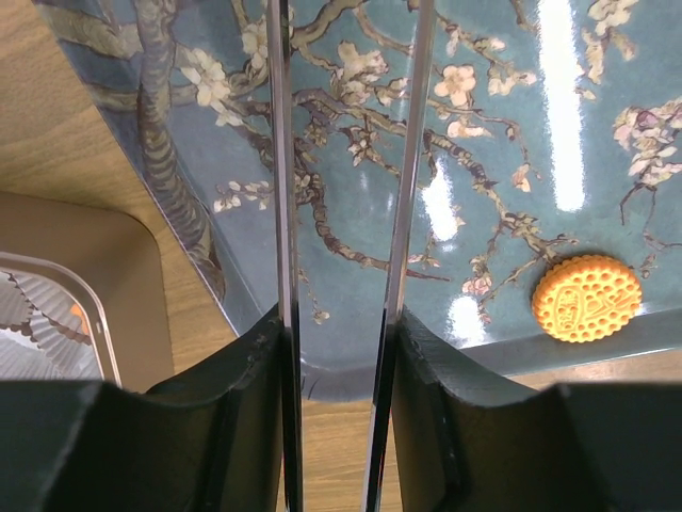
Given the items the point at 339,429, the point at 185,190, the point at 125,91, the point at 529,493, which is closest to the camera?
the point at 529,493

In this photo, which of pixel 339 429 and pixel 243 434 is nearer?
pixel 243 434

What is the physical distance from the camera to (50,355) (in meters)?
0.24

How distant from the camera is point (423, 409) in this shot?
0.08m

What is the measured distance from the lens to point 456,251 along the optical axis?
20.4 cm

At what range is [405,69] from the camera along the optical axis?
164mm

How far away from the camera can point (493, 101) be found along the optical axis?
16.7 cm

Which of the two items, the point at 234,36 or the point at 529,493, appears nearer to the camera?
the point at 529,493

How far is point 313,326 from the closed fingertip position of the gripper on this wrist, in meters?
0.10

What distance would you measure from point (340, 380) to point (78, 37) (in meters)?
0.21

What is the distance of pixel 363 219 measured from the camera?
201 mm

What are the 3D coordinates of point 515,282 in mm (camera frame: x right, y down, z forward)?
(86, 12, 210)

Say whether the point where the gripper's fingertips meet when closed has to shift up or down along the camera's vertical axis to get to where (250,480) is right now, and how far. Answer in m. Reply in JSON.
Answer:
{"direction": "down", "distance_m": 0.024}

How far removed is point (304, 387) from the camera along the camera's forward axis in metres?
0.25

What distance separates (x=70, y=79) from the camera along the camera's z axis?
188mm

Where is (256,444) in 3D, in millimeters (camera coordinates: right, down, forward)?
(-18, 37, 83)

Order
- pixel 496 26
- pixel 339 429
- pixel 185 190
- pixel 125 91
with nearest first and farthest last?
1. pixel 496 26
2. pixel 125 91
3. pixel 185 190
4. pixel 339 429

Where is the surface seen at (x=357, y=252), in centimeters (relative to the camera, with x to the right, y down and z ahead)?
(0.6, -0.4, 21.1)

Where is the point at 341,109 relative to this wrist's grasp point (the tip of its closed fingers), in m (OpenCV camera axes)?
(0.001, -0.081, 0.026)

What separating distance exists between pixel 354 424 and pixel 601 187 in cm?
21.0

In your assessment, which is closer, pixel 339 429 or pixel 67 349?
pixel 67 349

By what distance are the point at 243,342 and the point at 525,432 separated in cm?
7.6

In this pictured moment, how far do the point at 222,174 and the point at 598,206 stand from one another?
0.568 ft

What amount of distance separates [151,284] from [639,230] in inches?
9.74

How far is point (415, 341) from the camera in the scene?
10.4cm

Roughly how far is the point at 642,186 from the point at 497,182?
0.06m

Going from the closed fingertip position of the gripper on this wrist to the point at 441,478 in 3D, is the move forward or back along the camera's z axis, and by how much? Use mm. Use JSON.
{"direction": "back", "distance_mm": 86}
